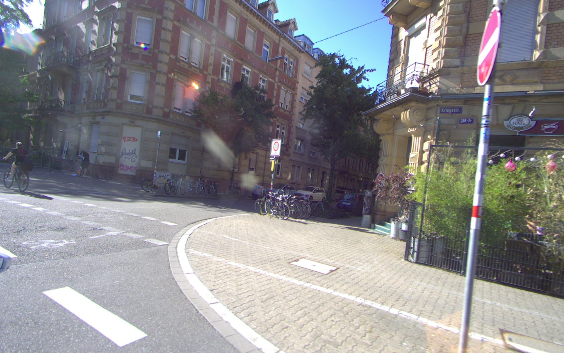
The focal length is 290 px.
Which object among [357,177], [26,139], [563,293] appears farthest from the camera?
[357,177]

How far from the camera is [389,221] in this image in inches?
438

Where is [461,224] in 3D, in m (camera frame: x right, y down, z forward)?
(3.73, 0.82, 6.09)

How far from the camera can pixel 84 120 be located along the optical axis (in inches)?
837

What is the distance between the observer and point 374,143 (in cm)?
2934

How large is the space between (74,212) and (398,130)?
10.8 metres

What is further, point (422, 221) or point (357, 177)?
point (357, 177)

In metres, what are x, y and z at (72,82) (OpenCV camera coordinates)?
(-17.01, -7.86, 23.36)

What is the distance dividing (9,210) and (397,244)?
10.1 meters

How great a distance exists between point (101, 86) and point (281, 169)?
700 inches

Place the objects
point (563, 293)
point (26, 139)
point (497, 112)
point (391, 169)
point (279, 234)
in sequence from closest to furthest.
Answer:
point (497, 112) < point (563, 293) < point (279, 234) < point (391, 169) < point (26, 139)

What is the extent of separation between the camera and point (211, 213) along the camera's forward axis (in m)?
11.3

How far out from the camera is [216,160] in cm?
2451

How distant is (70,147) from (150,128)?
28.3ft

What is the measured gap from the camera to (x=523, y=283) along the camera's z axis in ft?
17.5

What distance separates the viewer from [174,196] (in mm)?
15997

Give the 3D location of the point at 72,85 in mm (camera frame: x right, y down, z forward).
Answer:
(-17016, -7658, 23363)

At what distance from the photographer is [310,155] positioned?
37028mm

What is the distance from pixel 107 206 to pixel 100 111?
13.0 m

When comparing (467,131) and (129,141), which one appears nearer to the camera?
(467,131)

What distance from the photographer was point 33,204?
848 centimetres

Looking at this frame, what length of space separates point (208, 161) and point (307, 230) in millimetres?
16098

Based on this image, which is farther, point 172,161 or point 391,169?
point 172,161
